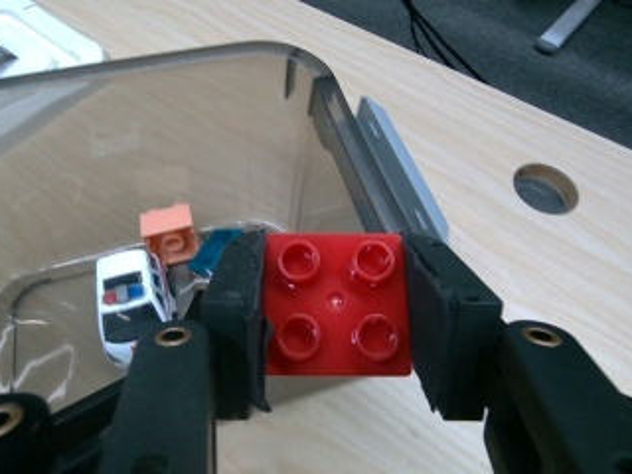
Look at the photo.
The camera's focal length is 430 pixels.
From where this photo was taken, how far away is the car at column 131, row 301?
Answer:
22.6 cm
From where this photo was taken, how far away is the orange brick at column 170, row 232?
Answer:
26.4 cm
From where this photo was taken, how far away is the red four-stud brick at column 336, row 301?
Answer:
9.6 cm
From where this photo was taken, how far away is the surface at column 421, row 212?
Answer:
18.2 cm
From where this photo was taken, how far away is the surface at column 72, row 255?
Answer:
28.1 cm
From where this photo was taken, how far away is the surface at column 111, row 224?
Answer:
27.7 cm
